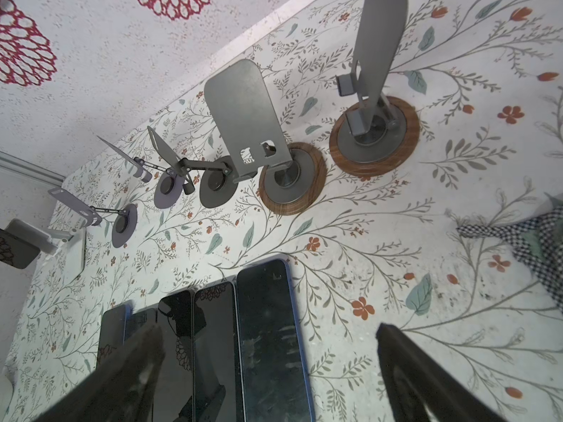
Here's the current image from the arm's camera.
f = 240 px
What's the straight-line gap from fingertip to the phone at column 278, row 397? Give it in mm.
Approx. 184 millimeters
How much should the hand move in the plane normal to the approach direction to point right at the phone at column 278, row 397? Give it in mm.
7 millimeters to the right / 172 millimeters down
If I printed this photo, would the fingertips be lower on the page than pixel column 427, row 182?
Yes
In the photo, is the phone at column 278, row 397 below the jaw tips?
Yes
